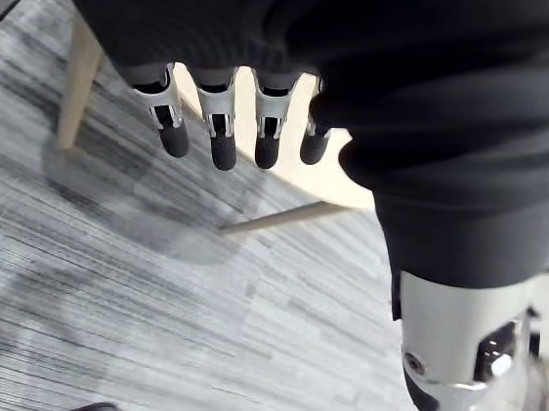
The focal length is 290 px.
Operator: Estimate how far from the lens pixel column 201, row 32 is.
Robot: 7.1 cm
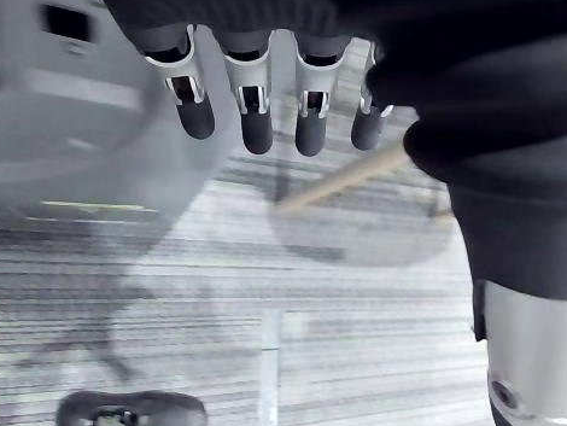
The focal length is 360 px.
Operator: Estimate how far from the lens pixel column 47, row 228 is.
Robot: 50.3 cm
